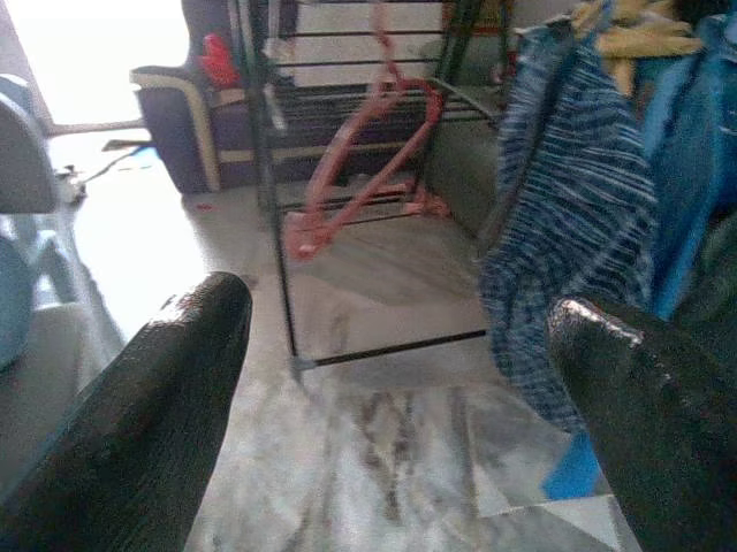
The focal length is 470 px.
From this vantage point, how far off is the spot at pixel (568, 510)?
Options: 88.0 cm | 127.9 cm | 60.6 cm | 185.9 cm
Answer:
88.0 cm
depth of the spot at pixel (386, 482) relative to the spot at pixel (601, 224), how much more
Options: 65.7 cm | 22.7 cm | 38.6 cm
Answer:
38.6 cm
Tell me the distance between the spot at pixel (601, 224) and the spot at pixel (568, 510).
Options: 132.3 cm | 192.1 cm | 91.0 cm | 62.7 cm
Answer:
62.7 cm
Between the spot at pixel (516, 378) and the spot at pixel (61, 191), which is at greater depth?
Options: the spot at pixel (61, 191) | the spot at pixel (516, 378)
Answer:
the spot at pixel (516, 378)
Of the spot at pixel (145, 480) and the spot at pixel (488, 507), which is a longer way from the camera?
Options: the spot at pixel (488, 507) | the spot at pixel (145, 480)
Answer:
the spot at pixel (488, 507)
